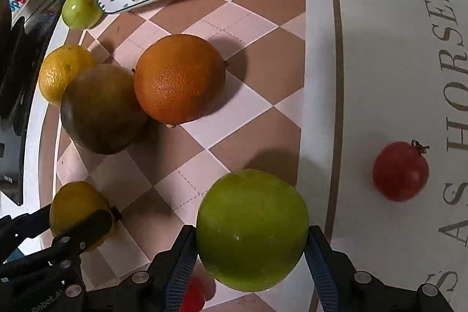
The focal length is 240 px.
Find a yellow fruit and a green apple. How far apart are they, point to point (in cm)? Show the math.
Yellow fruit: pixel (67, 61), depth ≈ 14.6 cm
Green apple: pixel (253, 220), depth ≈ 9.2 cm
Gap across the image ≈ 19.4 cm
Depth gap = 14.6 - 9.2 = 5.4 cm
Distance = sqrt(gap across the image^2 + depth gap^2) = sqrt(19.4^2 + 5.4^2) = 20.1 cm
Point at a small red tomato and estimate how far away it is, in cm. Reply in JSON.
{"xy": [402, 167], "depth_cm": 10.1}
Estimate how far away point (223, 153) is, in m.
0.15
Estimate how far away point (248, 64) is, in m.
0.15
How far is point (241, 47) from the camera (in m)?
0.15
